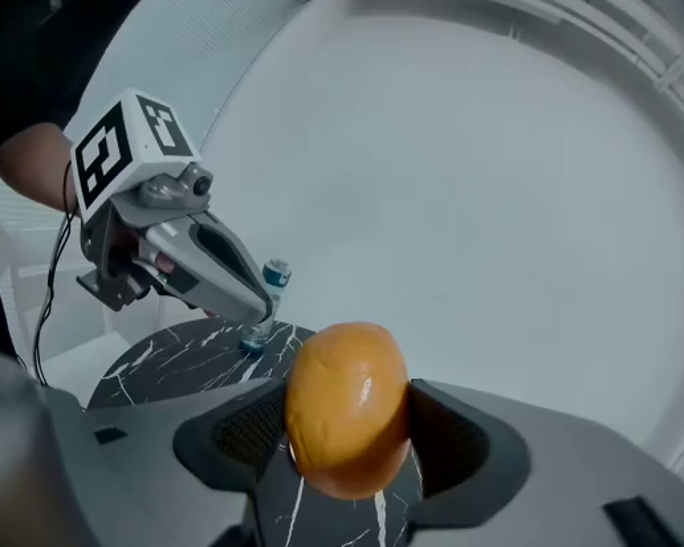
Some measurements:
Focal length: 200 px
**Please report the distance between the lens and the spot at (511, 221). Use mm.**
~611 mm

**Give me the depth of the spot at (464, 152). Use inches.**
~26.1 in

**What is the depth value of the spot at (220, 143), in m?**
~0.816 m

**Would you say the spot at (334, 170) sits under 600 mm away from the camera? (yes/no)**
no

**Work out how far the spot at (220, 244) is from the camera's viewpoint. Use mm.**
~172 mm

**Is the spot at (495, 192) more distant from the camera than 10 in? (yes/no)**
yes

